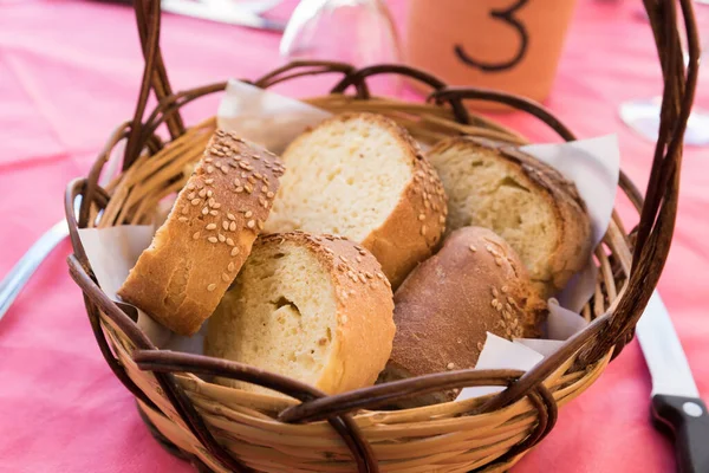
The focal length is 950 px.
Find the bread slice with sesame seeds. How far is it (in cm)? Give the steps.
Location: (206, 234)
Opposite edges: (156, 319), (258, 147)
Apparent span = sqrt((258 - 156)**2 + (319 - 147)**2) = 200 px
True span ~ 7.5 cm
Distance from the camera = focal length * true span / apparent span = 950 * 7.5 / 200 = 35.6 cm
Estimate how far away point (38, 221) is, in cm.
46.8
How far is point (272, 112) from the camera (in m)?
0.464
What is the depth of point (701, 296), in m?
0.459
